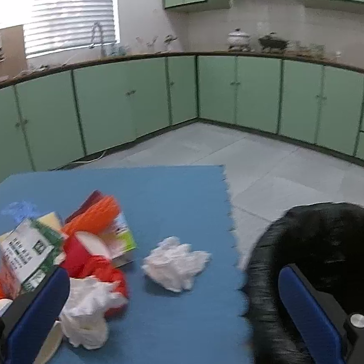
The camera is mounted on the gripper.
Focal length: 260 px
I'd like to know the distance between the black-lined bin at 357,279 and the loose white paper ball at 176,264.
(A) 20.3 centimetres (B) 35.0 centimetres
Answer: (B)
How wide is the loose white paper ball at 176,264, so I know how far to open the claw?
(A) 5.9 centimetres (B) 8.8 centimetres
Answer: (A)
In this picture, how far from the camera is the black-lined bin at 357,279?
(A) 317.1 centimetres (B) 74.6 centimetres (C) 36.2 centimetres (D) 153.9 centimetres
Answer: (C)
